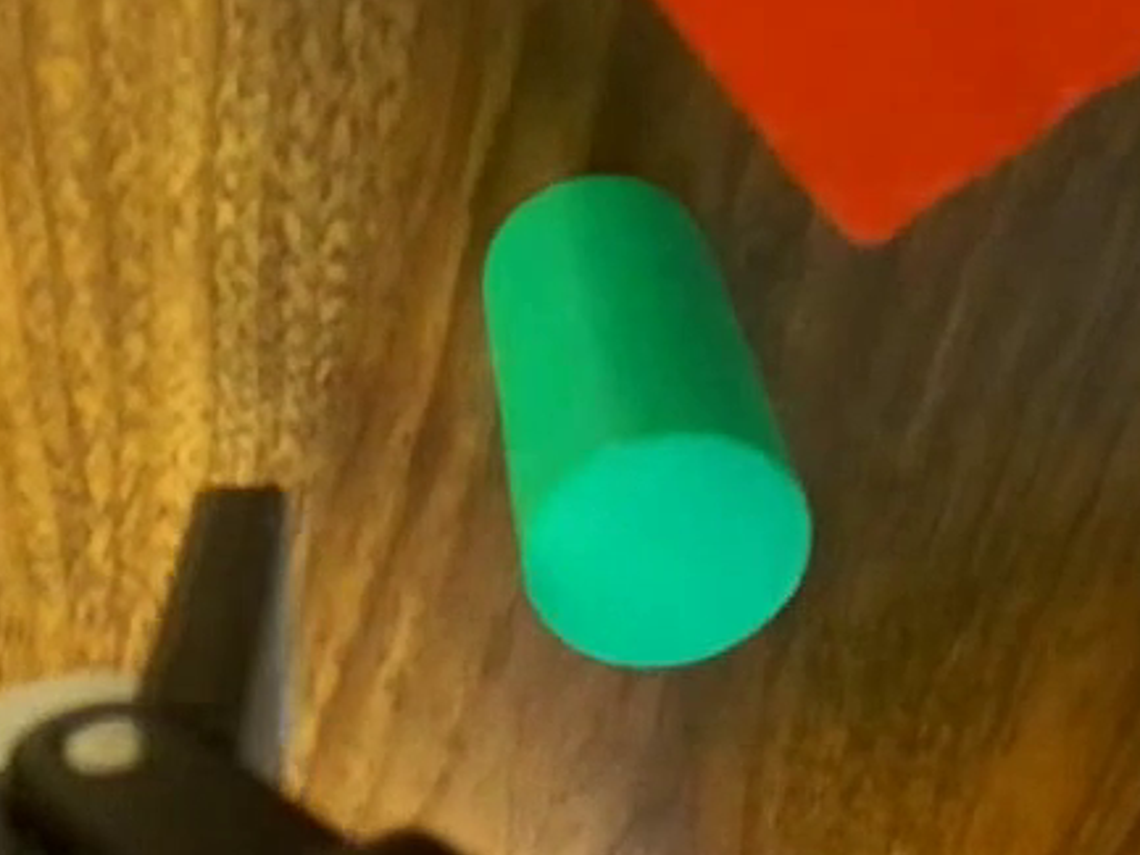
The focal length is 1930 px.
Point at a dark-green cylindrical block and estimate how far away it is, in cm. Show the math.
Location: (654, 493)
Endpoints: (505, 440), (768, 400)
Apparent span = √((768 - 505)² + (440 - 400)²) = 266 px
True span ≈ 2.7 cm
Distance from the camera = focal length · true span / apparent span = 1930 · 2.7 / 266 = 19.6 cm
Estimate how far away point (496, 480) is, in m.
0.26
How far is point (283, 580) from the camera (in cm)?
14.4
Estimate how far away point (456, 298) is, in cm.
24.3
